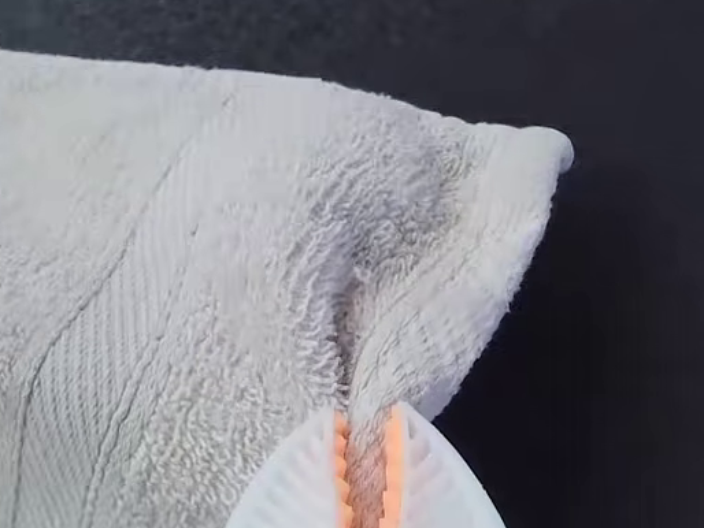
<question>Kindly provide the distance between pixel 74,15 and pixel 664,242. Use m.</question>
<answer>Around 0.195 metres.</answer>
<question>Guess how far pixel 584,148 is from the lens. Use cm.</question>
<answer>Around 18.3 centimetres.</answer>
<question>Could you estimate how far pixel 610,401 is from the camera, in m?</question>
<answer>Around 0.156 metres.</answer>
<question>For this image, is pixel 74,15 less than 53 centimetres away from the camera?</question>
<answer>Yes.</answer>
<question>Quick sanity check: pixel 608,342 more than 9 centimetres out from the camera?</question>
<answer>Yes.</answer>
